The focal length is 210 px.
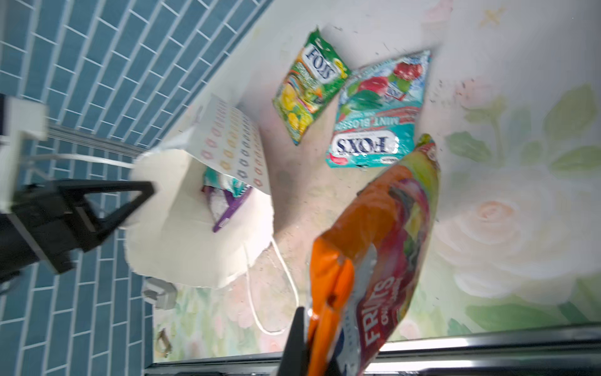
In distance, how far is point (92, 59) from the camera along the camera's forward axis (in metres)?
0.57

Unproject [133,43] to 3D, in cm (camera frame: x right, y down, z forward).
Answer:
(-45.4, -37.8, 55.8)

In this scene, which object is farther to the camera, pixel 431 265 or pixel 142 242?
pixel 142 242

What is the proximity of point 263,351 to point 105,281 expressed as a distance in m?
0.62

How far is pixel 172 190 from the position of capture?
29.1 centimetres

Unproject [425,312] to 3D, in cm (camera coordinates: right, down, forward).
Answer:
(14.7, 13.3, 26.1)

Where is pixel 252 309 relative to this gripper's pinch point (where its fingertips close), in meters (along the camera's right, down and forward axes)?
(-0.105, 0.162, 0.331)

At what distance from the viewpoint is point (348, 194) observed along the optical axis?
338mm

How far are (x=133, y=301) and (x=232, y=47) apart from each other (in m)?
0.83

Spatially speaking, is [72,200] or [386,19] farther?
[386,19]

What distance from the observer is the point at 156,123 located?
2.635 ft

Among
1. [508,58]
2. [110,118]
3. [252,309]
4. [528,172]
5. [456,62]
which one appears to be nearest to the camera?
[528,172]

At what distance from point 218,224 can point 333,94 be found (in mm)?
328

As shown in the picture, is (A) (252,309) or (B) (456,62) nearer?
(B) (456,62)

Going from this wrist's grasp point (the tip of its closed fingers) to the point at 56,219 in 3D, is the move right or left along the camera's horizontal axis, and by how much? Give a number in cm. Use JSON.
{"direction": "left", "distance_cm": 20.5}

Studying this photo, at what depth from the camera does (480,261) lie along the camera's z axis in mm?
235

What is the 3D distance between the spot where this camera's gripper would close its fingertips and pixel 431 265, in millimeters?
232

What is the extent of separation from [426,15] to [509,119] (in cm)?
18.4

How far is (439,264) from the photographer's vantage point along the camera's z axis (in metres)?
0.26

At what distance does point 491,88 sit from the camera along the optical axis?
9.87 inches

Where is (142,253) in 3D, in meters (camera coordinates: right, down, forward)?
(-0.224, 0.074, 0.291)

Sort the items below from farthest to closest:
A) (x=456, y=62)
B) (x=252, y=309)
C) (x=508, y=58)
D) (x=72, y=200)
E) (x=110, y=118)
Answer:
(x=110, y=118) → (x=252, y=309) → (x=456, y=62) → (x=508, y=58) → (x=72, y=200)

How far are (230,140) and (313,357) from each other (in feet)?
0.94

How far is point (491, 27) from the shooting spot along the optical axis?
25.9 centimetres

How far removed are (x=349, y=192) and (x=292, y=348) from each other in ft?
0.93

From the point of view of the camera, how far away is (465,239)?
0.806 ft

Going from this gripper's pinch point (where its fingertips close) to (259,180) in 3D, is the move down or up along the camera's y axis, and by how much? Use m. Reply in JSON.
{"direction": "up", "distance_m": 0.070}
